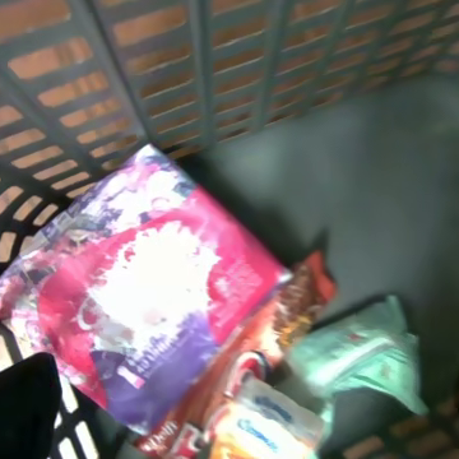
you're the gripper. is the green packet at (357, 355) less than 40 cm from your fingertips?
Yes.
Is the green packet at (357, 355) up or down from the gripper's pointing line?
Down.
